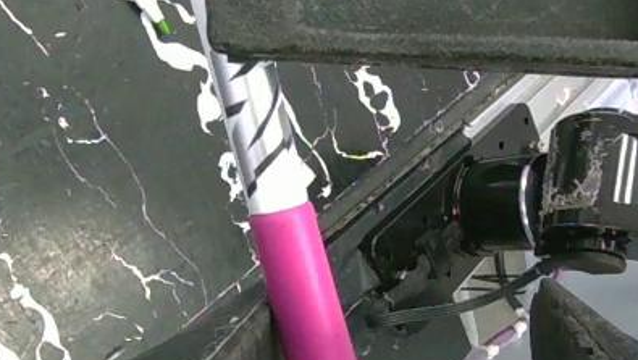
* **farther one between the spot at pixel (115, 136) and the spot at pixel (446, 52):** The spot at pixel (115, 136).
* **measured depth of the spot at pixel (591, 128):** 36.2 centimetres.
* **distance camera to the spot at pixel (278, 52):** 10.8 centimetres.
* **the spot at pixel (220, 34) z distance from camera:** 10.7 centimetres.
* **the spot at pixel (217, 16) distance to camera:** 10.7 centimetres.
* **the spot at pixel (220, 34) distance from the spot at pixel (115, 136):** 22.1 centimetres.
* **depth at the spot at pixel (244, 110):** 11.4 centimetres.
